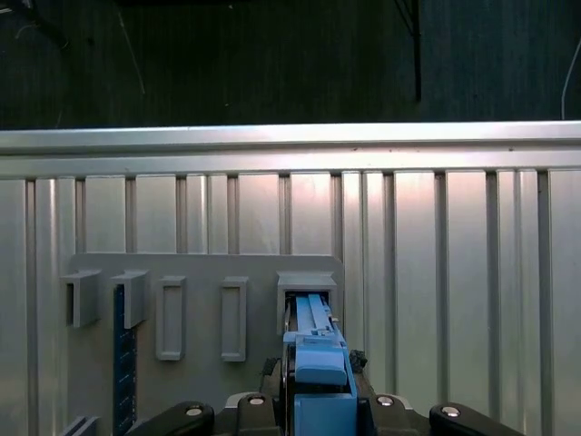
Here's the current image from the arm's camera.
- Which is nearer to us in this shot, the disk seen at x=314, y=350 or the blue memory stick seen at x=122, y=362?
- the disk
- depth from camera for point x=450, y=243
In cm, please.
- 27.4 centimetres
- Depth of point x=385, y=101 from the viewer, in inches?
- 43.0 inches
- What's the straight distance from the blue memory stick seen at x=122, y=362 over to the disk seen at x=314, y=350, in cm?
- 18.2 centimetres
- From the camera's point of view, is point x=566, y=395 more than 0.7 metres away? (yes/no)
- no
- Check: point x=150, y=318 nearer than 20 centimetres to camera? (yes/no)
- no
